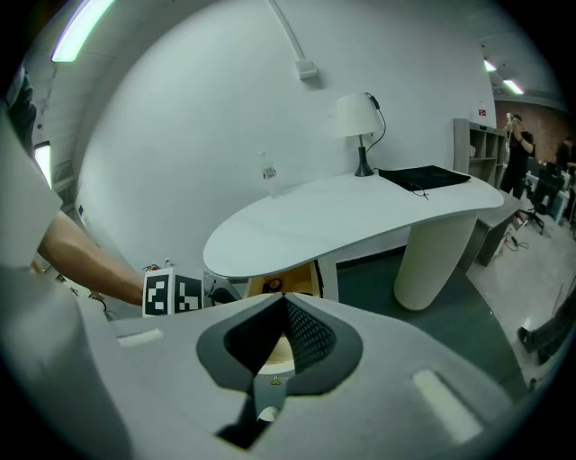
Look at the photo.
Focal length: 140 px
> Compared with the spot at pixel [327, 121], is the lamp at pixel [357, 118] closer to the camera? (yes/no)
yes
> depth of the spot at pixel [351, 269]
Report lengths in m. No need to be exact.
1.03 meters
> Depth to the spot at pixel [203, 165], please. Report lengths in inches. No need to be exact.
27 inches
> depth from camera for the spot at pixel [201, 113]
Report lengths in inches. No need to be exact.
21 inches
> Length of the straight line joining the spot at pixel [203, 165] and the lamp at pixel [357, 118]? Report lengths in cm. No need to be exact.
82 centimeters
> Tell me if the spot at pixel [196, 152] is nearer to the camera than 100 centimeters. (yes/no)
yes
